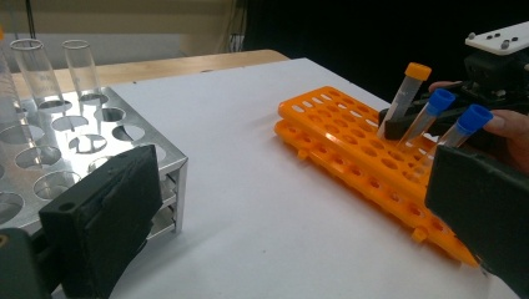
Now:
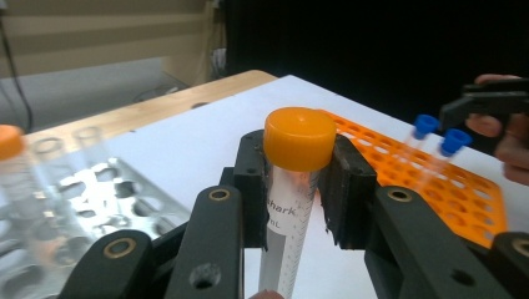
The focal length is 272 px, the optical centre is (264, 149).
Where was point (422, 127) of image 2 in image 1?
[437, 101]
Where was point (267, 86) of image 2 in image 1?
[279, 64]
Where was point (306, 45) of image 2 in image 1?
[326, 38]
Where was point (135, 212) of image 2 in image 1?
[114, 135]
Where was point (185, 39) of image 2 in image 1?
[205, 19]
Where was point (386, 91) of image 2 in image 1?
hidden
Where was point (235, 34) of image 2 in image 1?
[255, 18]
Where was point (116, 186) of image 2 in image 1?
[101, 110]
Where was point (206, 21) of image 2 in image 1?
[229, 4]
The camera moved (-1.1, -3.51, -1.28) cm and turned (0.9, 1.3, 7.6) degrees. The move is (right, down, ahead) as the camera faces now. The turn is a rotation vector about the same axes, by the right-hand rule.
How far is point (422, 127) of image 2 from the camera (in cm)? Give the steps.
Match in image 1: (437, 101)
Lens distortion: small
Without the rotation = (437, 101) rotated by (-0.9, -1.3, -7.6) degrees = (421, 84)
Parallax in y = 84 − 127 = -43 px
Pixels from centre = 84 − 149 = -65 px
Depth = (focal length × move down − pixels from centre × move ahead) ÷ parallax = (272 × (-3.51) − (-65) × (-1.28)) ÷ (-43) = (-954.72 − 83.2) ÷ (-43) = -1037.92 ÷ (-43) = 24.1 cm
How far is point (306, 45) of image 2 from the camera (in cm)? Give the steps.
Match in image 1: (326, 38)
Lens distortion: small
Without the rotation = (326, 38) rotated by (-0.9, -1.3, -7.6) degrees = (304, 37)
Parallax in y = 37 − 45 = -8 px, too small to triangulate
Estimated depth ≈ 130.5 cm
